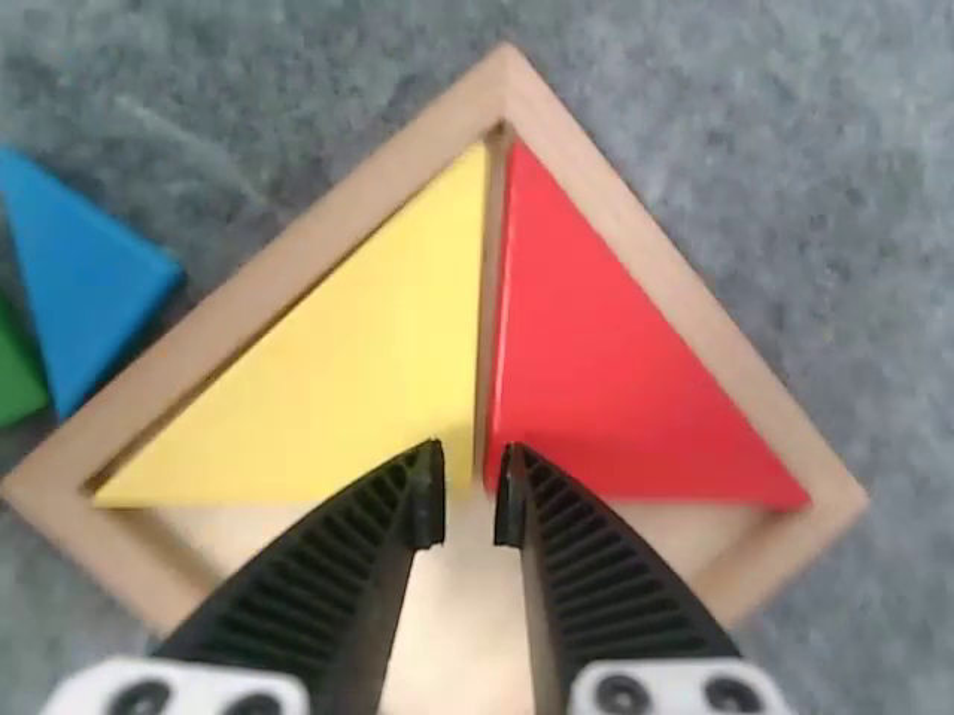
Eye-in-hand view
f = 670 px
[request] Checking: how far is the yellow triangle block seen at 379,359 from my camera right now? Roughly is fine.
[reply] The camera is 13 cm from the yellow triangle block seen at 379,359.
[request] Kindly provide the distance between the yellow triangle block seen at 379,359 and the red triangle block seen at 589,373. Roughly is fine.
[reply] Approximately 4 cm.
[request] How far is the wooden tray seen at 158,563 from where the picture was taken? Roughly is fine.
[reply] Close to 13 cm.
